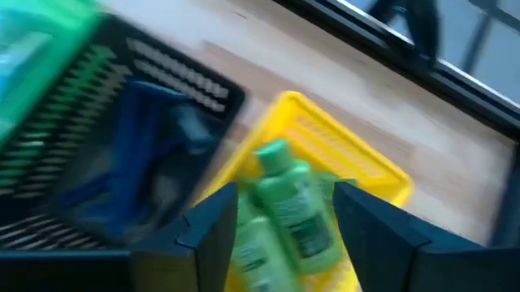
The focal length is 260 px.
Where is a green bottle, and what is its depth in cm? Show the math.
Pixel: (288, 191)
Endpoints: (265, 145), (327, 269)
Apparent size = √((327 - 265)² + (269 - 145)²) = 139 px
Actual size ≈ 9.2 cm
Distance = focal length × actual size / apparent size = 260 × 9.2 / 139 = 17.2 cm
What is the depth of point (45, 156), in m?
0.18
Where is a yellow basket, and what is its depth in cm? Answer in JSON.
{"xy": [323, 143], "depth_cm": 19.4}
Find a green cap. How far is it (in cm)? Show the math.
Pixel: (273, 154)
Endpoints: (261, 164), (289, 150)
Apparent size = √((289 - 261)² + (164 - 150)²) = 31 px
Actual size ≈ 1.9 cm
Distance = focal length × actual size / apparent size = 260 × 1.9 / 31 = 15.9 cm
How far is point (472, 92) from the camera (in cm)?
25.2
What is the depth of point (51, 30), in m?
0.16
